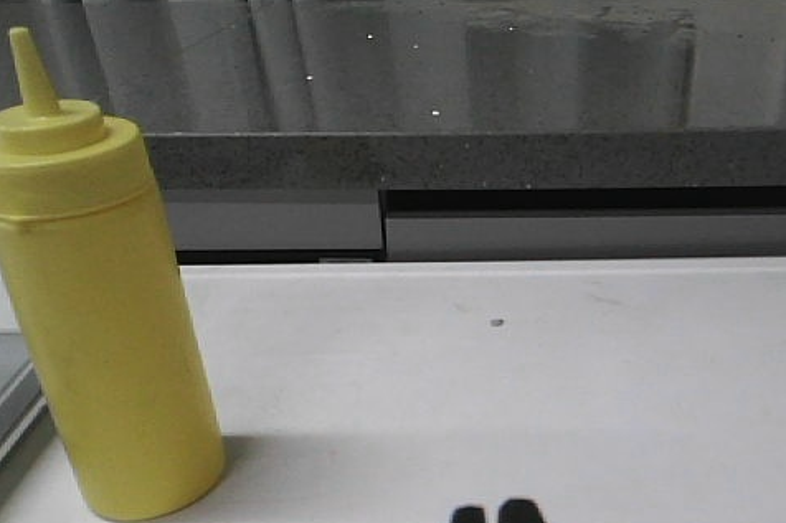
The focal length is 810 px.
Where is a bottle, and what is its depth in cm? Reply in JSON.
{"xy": [98, 306], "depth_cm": 30.1}
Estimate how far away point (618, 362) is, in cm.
46.5
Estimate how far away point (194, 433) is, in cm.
35.4
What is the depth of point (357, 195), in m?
0.572
